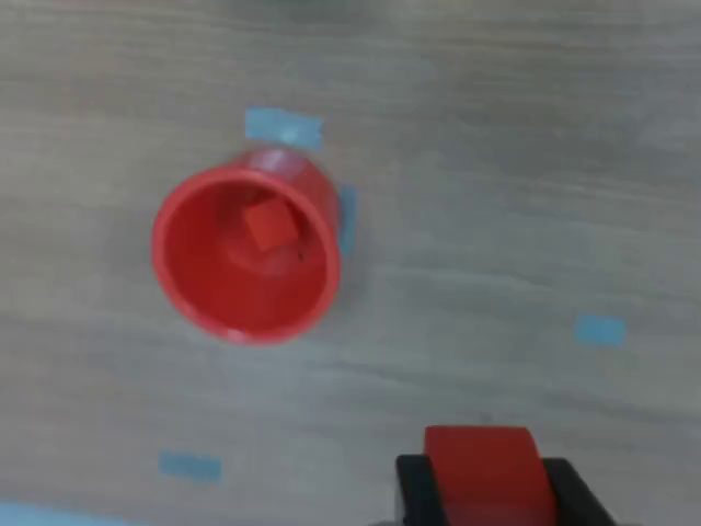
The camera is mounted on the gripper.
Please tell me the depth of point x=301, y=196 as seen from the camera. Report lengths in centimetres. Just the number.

31.5

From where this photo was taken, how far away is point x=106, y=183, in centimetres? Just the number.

40.5

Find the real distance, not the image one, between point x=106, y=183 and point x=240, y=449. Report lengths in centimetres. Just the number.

20.5

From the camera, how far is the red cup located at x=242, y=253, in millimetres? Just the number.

402

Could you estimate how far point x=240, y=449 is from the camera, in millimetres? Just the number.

475

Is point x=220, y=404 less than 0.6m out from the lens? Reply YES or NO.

YES.

